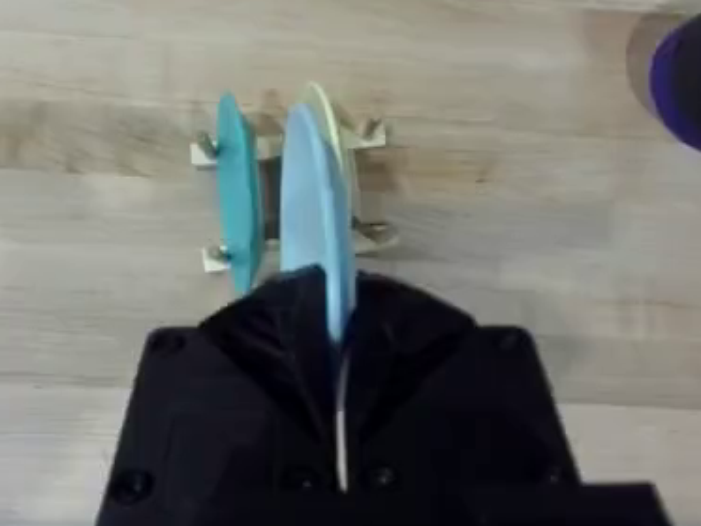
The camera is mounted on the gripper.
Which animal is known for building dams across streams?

The beaver is known for building dams across streams.

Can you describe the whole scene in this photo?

A black gripper grasps a light blue plate above a pale wooden surface. Near it, a teal plate and a pale yellow one stand on edge in a small rack. Part of a dark object with a purple rim shows at the upper right.

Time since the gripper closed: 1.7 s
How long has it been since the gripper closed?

1.7 s

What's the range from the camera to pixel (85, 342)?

0.440 m

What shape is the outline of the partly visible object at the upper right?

Rounded

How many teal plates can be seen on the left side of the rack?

There is one teal plate.

